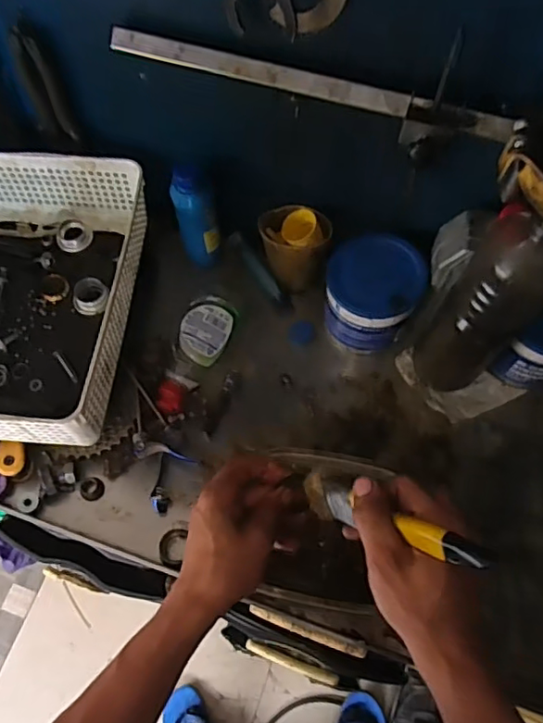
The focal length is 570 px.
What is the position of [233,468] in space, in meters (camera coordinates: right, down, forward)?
(-0.032, 0.090, 0.463)

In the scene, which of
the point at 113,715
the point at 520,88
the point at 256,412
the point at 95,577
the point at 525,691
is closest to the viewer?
the point at 113,715

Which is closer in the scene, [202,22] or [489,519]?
[202,22]

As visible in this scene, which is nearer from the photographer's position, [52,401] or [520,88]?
[520,88]

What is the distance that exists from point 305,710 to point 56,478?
3.100ft

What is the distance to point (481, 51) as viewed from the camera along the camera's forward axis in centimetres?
47.3

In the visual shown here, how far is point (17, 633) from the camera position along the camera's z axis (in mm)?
1302

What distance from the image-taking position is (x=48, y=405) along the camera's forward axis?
607mm

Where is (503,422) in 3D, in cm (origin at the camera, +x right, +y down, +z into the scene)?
(25.6, 7.0, 64.0)

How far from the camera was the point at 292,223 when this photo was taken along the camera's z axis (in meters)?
0.657

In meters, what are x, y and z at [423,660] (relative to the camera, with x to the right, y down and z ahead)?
(0.101, 0.201, 0.368)

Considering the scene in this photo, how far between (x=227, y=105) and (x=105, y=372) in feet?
1.077

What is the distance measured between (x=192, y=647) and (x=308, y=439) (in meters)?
0.281

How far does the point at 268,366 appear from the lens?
0.684m

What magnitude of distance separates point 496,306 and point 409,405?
185 millimetres

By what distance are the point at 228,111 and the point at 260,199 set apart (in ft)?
0.333

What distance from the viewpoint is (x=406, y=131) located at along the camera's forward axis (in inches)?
19.99

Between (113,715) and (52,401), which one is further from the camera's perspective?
(52,401)

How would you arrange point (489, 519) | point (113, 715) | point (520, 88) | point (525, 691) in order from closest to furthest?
point (113, 715) → point (520, 88) → point (525, 691) → point (489, 519)

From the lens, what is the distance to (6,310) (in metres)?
0.653

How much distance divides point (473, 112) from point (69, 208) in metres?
0.473

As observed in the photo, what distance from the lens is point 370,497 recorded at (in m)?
0.400

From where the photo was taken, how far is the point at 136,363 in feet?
2.227
